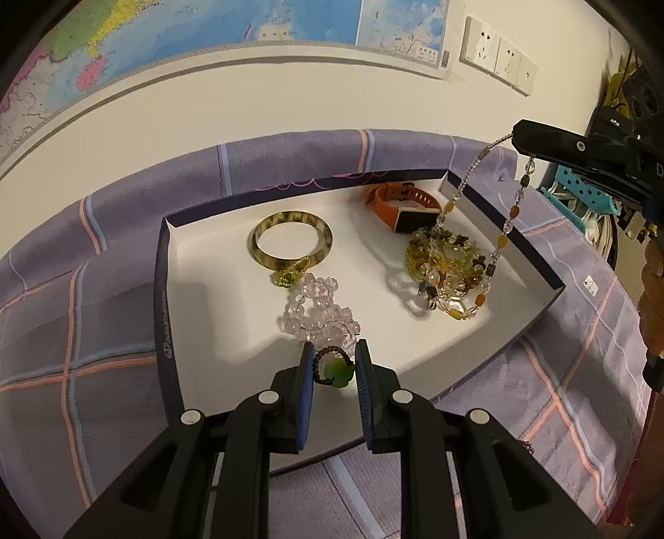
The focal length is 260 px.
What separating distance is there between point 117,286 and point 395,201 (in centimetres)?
27.2

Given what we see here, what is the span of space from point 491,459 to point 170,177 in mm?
304

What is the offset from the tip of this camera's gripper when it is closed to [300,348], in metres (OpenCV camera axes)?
(-0.018, 0.001, 0.013)

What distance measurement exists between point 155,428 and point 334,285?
146 mm

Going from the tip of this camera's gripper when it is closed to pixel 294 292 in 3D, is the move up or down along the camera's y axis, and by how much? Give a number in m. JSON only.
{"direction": "up", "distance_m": 0.031}

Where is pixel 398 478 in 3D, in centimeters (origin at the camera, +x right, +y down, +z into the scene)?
(3.5, 10.1, 10.3)

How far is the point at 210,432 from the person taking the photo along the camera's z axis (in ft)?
0.208

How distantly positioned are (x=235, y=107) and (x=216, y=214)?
0.415ft

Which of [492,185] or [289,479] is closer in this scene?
[289,479]

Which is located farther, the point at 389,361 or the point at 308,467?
the point at 389,361

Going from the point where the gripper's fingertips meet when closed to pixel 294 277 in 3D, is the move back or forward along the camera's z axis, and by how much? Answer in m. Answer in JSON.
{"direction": "forward", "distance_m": 0.038}

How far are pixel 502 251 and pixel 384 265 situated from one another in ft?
0.463

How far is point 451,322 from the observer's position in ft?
0.536

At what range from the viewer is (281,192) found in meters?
0.200

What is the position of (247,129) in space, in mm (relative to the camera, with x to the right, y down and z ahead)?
(-91, -169, 225)

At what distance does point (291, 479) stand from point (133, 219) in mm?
275

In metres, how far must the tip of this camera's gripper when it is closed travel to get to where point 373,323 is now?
0.040

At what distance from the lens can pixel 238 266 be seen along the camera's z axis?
6.91 inches

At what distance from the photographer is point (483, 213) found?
9.08 inches

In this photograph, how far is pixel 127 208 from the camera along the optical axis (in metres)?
0.192

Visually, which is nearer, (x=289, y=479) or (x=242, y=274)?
(x=289, y=479)

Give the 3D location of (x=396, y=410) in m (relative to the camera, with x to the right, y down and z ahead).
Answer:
(0.020, 0.039, 0.072)

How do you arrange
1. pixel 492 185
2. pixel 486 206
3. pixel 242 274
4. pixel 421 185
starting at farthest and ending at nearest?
pixel 492 185, pixel 421 185, pixel 486 206, pixel 242 274

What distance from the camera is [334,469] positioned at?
0.105 meters

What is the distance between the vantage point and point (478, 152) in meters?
0.358

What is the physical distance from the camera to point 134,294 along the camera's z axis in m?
0.151

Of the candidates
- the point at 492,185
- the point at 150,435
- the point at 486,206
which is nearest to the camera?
the point at 150,435
